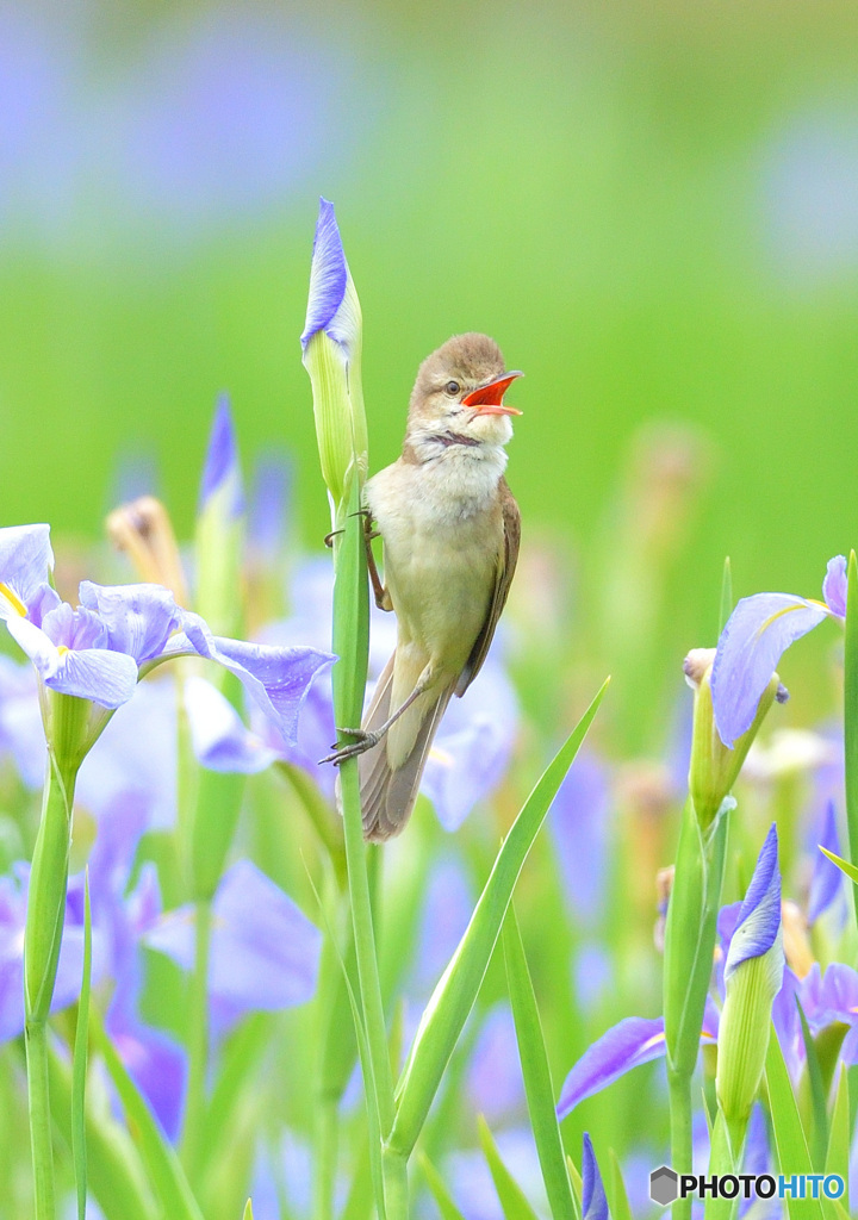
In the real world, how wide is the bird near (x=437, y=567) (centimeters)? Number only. 5
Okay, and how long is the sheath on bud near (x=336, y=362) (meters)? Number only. 0.09
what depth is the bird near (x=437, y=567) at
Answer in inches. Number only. 31
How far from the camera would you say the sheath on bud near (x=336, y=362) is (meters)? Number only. 0.63
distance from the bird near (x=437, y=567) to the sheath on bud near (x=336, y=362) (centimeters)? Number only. 16
